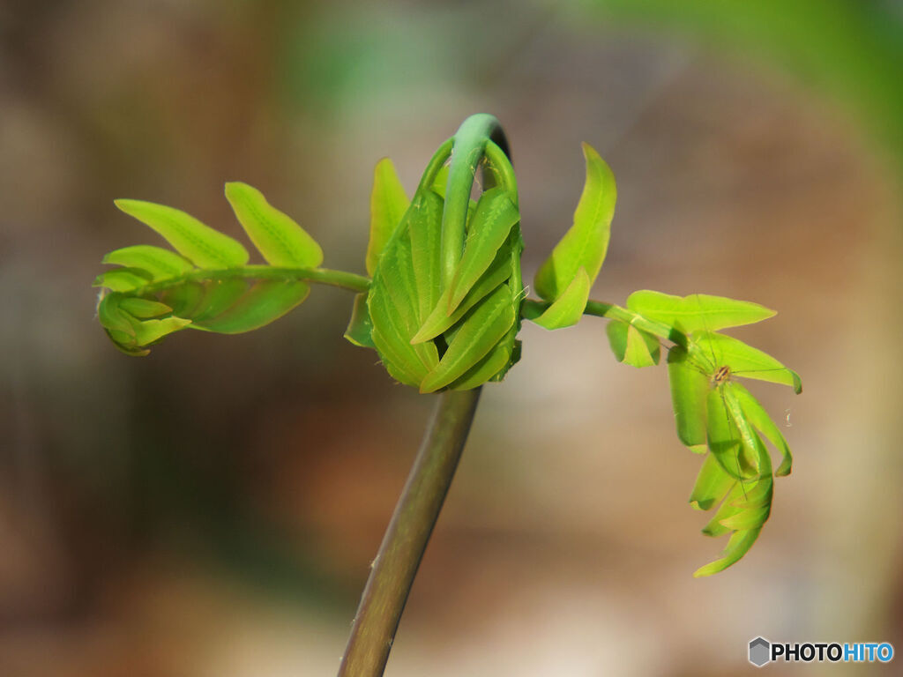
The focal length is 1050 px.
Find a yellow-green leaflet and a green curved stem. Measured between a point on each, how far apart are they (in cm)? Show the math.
Yellow-green leaflet: at (582, 232), depth ≈ 16.4 cm
Green curved stem: at (264, 274), depth ≈ 17.9 cm
Gap across the image ≈ 5.2 cm
Depth gap = 17.9 - 16.4 = 1.5 cm
Total distance = √(gap across the image² + depth gap²) = √(5.2² + 1.5²) = 5.4 cm
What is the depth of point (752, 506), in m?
0.15
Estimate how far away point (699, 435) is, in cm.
16.1
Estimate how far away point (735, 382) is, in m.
0.16
